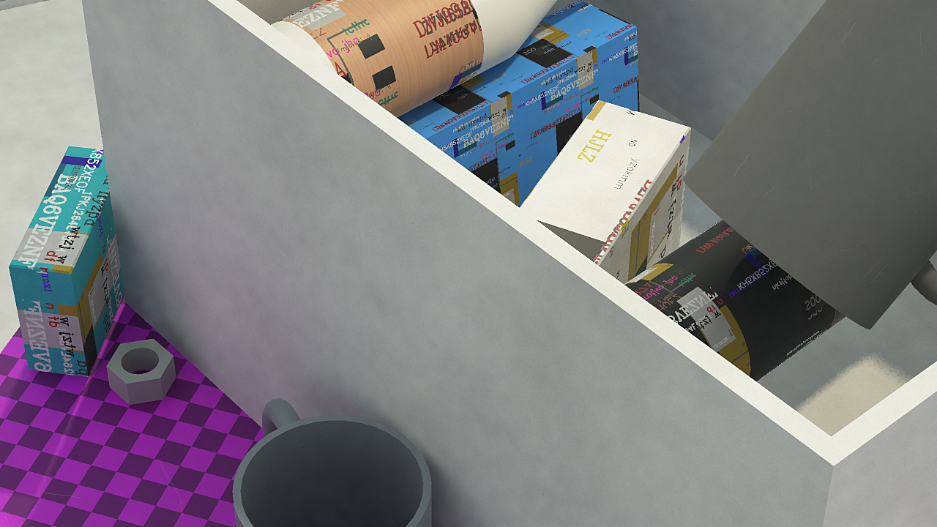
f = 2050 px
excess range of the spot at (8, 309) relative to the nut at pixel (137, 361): 99 cm
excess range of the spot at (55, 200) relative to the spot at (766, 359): 13 cm
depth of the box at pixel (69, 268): 88 cm
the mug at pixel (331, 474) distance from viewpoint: 81 cm
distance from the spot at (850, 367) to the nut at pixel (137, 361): 32 cm
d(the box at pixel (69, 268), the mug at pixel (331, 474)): 16 cm
